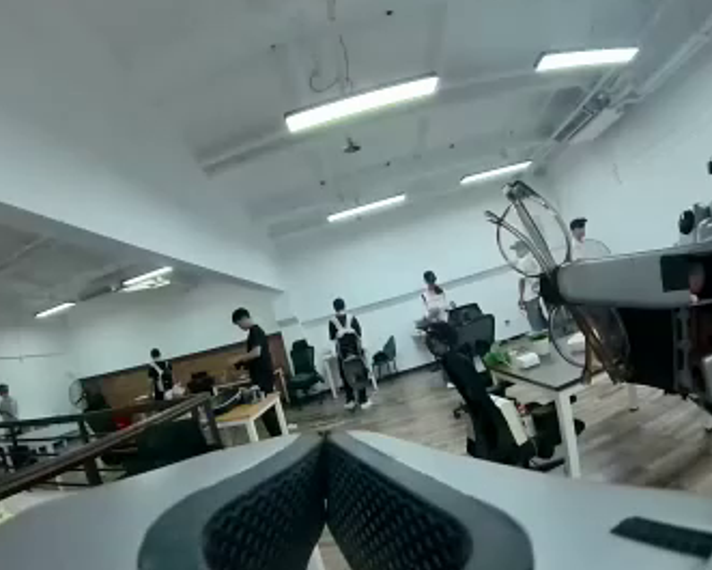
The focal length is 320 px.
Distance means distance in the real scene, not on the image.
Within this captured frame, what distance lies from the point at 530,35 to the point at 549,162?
3930 mm

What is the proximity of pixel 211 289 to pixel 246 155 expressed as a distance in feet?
11.159

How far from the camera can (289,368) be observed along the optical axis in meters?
6.142

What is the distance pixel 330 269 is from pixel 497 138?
12.934ft

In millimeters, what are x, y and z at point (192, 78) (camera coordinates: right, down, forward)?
(-1447, -1902, 2428)

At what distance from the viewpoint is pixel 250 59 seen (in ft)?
8.161

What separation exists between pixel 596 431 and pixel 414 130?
165.58 inches

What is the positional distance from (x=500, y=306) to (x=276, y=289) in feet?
14.232

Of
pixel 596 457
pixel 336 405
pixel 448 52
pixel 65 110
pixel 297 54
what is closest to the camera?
pixel 65 110

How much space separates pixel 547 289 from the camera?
0.213m

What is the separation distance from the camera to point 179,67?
2.262 m

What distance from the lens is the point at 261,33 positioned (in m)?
2.255

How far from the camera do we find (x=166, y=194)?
2.613 meters

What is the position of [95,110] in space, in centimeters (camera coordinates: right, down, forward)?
(-185.2, -128.1, 173.9)

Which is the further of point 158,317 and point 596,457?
point 158,317

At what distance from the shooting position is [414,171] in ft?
17.850

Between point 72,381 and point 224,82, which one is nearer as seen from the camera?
point 224,82

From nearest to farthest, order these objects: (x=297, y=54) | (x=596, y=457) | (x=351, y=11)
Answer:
1. (x=596, y=457)
2. (x=351, y=11)
3. (x=297, y=54)

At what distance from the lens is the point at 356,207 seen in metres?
5.289

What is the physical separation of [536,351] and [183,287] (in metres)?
6.198

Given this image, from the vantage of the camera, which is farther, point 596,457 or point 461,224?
point 461,224

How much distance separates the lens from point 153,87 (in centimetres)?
232.1

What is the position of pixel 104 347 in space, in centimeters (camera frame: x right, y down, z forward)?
(-546.8, 141.2, 582.9)
